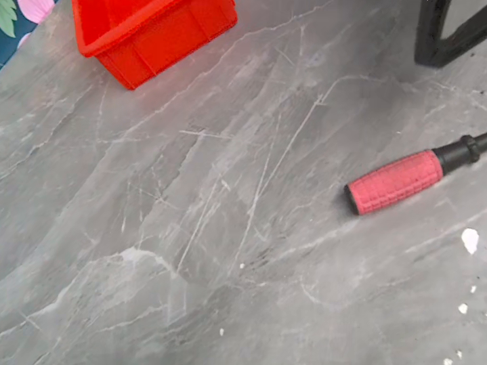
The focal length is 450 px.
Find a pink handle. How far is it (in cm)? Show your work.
Location: (404, 177)
Edge pixels: (351, 201), (439, 162)
Apparent span = √((439 − 351)² + (201 − 162)²) = 96 px
Actual span ≈ 5.6 cm
Distance from the camera = focal length × actual span / apparent span = 450 × 5.6 / 96 = 26.2 cm
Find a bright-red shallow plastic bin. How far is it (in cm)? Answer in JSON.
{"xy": [160, 17], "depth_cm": 37.1}
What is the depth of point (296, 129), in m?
0.334
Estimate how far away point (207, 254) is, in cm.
31.1
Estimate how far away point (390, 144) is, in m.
0.301
